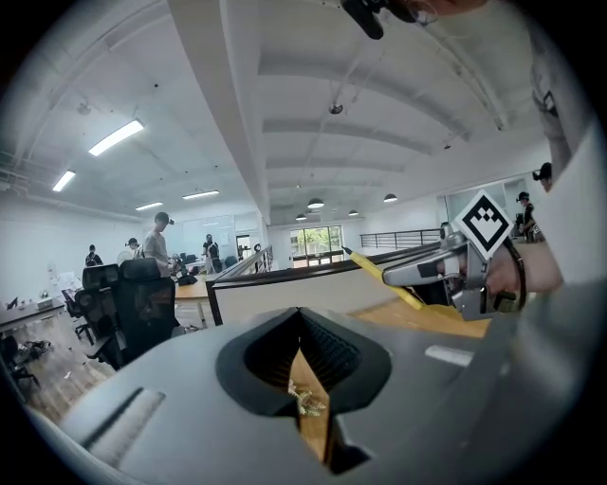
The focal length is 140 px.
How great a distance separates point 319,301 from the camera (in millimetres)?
701

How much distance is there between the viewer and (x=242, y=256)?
5285 mm

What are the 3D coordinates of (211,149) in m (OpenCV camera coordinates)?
(-2.339, -2.409, 2.988)

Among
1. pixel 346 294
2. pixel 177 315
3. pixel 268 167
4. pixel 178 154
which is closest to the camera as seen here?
pixel 346 294

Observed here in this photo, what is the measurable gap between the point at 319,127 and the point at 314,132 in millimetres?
186

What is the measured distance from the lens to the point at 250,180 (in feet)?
6.802

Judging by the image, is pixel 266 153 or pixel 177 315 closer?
pixel 177 315

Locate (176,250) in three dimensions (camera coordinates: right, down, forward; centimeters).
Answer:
(-473.1, 35.6, 440.8)

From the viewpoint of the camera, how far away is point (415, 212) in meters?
5.241

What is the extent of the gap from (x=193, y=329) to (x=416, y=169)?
791.2cm

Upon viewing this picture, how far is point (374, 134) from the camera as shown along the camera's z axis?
126.99 inches

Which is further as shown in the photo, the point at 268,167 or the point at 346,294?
the point at 268,167

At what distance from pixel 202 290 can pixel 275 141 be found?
3.735m

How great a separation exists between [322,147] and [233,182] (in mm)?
3439

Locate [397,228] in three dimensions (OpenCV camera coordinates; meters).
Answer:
(4.764, -0.619, 6.299)

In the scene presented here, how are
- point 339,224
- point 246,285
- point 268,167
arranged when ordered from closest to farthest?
point 246,285, point 268,167, point 339,224

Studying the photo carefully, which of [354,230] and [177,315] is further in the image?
[354,230]

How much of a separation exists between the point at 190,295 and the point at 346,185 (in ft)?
21.513

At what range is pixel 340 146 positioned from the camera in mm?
3785

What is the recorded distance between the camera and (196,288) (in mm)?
1357

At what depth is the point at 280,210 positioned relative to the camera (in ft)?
20.928

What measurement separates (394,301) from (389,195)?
18.282 feet

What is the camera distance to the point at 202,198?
15.385 feet
